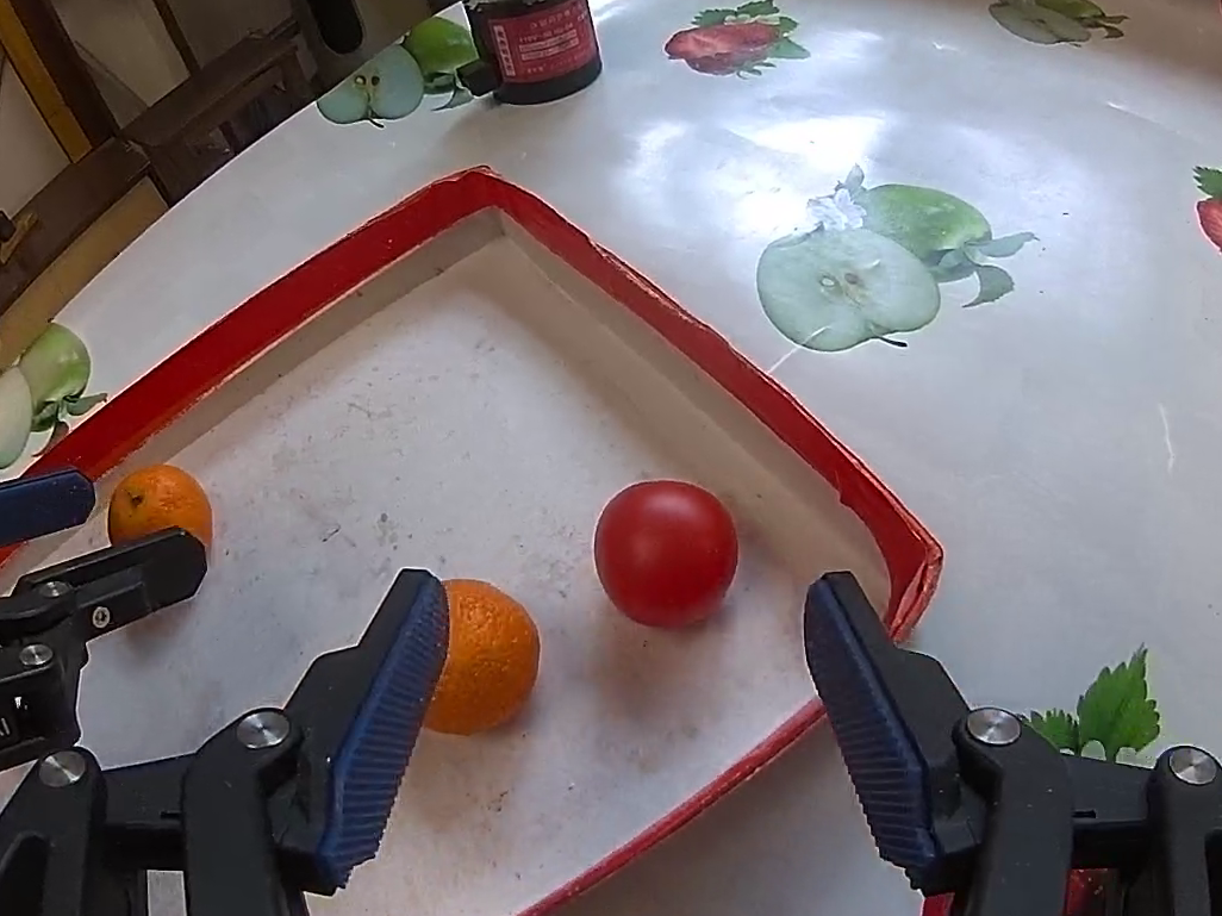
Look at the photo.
More than 54 mm wide: is that true of the red tomato at column 665, row 540?
a) No
b) Yes
a) No

For this photo, is the tray at column 447, row 388 or the red tomato at column 665, row 540 closer to the camera?
a) the tray
b) the red tomato
b) the red tomato

Work out how far the red tomato at column 665, row 540 is from the tray at column 447, row 388.
a) 101 mm
b) 231 mm
c) 350 mm
d) 153 mm
a) 101 mm

